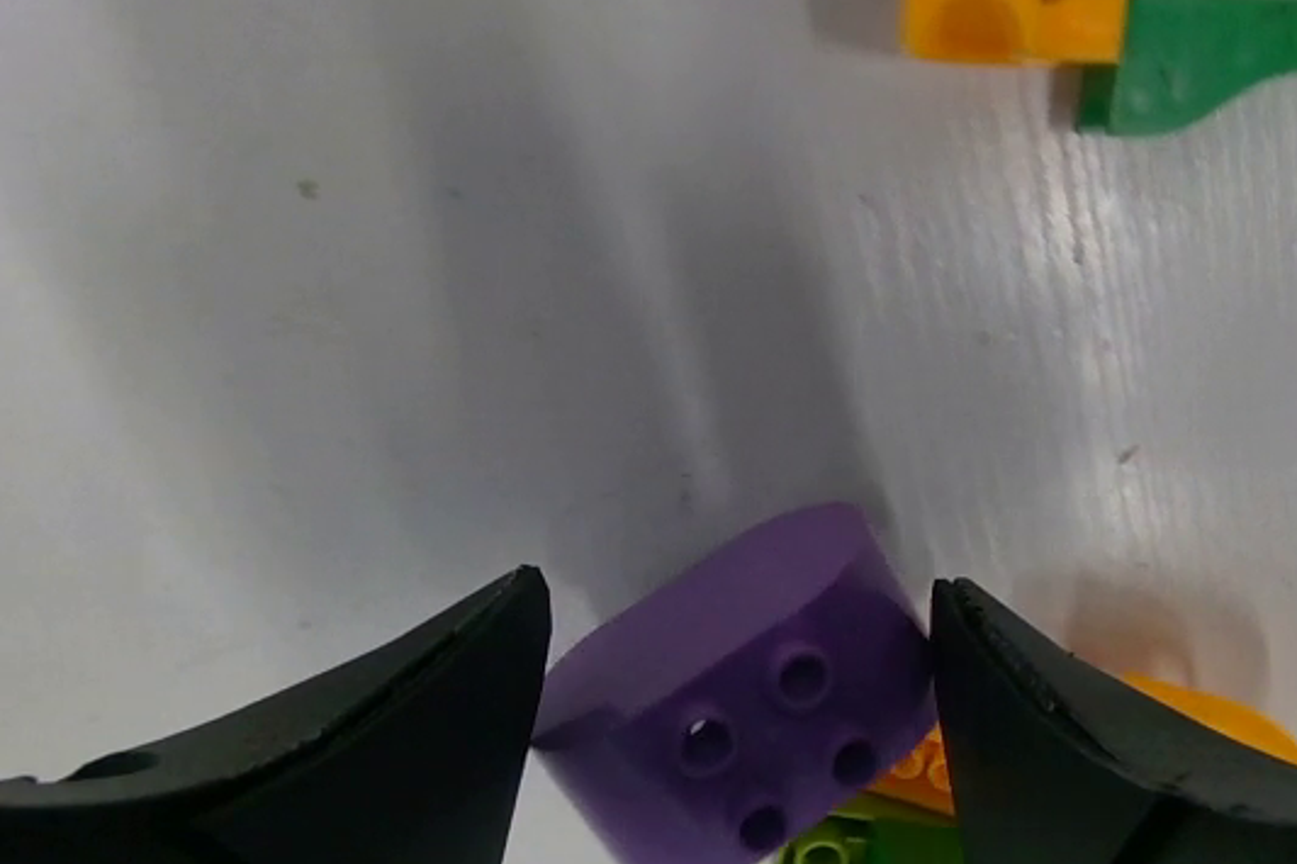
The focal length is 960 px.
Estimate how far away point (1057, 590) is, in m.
0.176
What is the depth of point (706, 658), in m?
0.133
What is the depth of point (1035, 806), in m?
0.093
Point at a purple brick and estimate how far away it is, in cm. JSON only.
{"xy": [760, 689], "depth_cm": 13.2}
